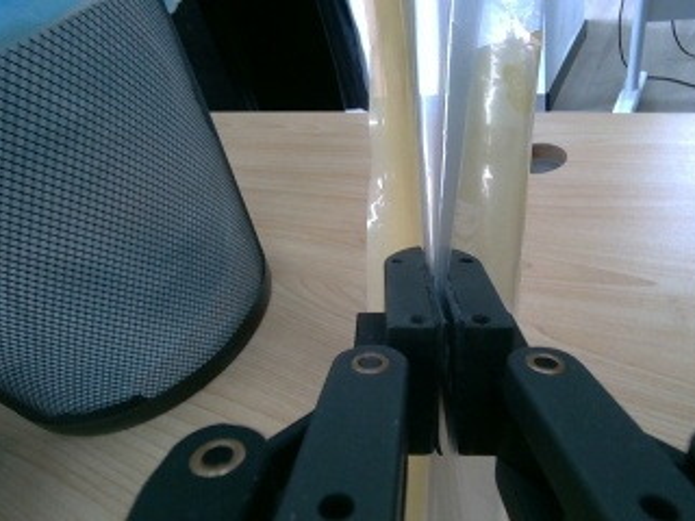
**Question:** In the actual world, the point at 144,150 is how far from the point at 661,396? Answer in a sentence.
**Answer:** The straight-line distance between the point at 144,150 and the point at 661,396 is 275 millimetres.

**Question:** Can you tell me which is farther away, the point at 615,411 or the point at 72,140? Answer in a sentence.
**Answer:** Measured from the camera, the farther of the point at 615,411 and the point at 72,140 is the point at 72,140.

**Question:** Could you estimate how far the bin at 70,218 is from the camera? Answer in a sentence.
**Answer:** The camera depth at the bin at 70,218 is 218 millimetres.

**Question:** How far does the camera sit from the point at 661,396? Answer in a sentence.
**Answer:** The photo places the point at 661,396 at a depth of 213 millimetres.

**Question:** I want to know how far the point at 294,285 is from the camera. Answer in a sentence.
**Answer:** The point at 294,285 lies at roughly 350 millimetres from the camera.

